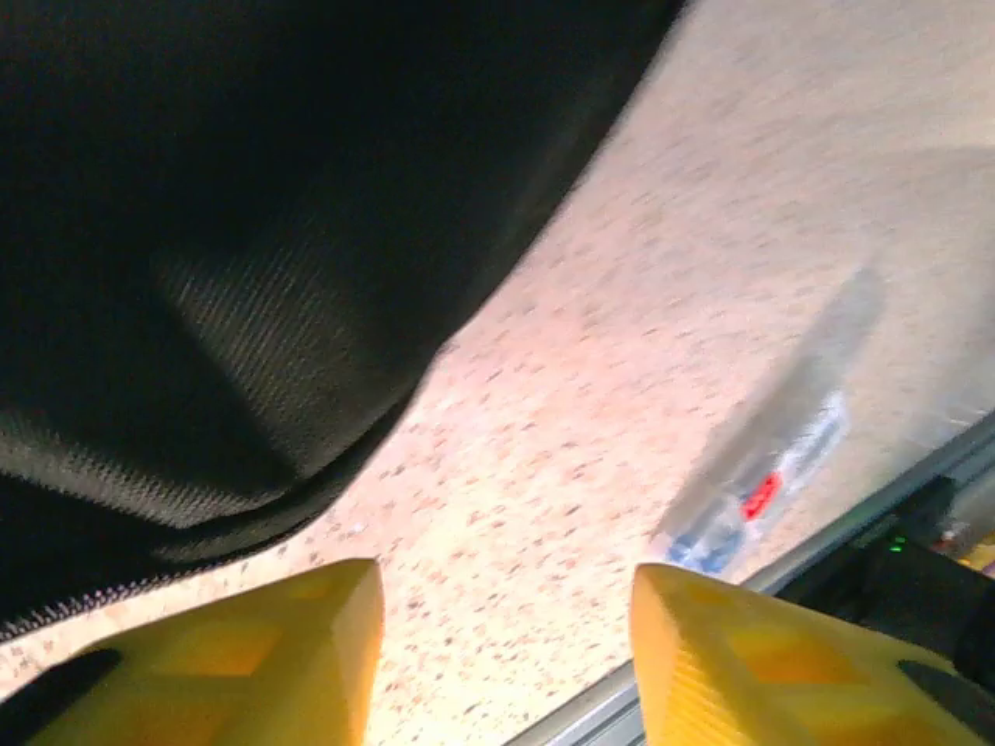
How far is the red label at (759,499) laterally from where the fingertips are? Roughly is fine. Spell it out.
Right by one hundred thirteen millimetres.
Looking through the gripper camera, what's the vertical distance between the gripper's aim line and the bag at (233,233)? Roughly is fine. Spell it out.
Up by forty-three millimetres.
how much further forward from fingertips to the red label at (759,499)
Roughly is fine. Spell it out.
One hundred forty-eight millimetres.
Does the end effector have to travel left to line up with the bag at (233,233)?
Yes.
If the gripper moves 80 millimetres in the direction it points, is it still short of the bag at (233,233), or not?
No.
